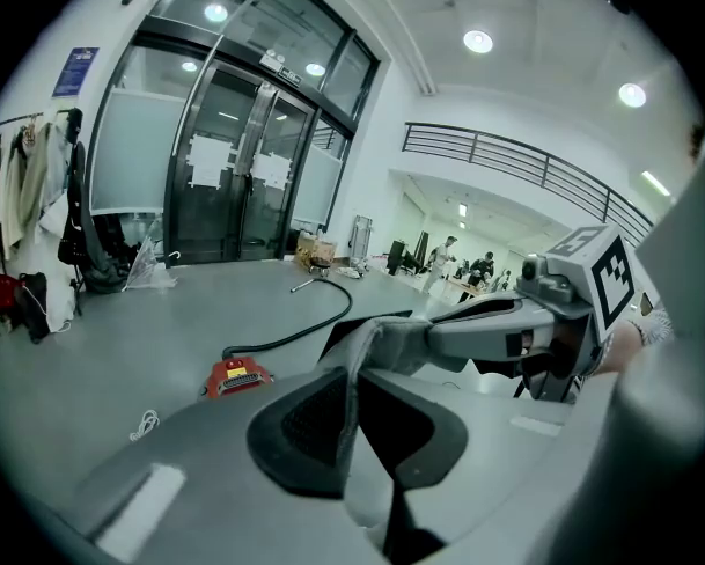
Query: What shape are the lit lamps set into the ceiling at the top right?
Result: They are round.
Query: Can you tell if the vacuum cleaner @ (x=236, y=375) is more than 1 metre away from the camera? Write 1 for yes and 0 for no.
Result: 0
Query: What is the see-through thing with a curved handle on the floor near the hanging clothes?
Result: It is a clear umbrella.
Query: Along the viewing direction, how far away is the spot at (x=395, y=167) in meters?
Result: 3.65 metres
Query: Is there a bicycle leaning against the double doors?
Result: No, there isn't.
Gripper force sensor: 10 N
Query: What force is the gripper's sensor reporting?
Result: 10 N
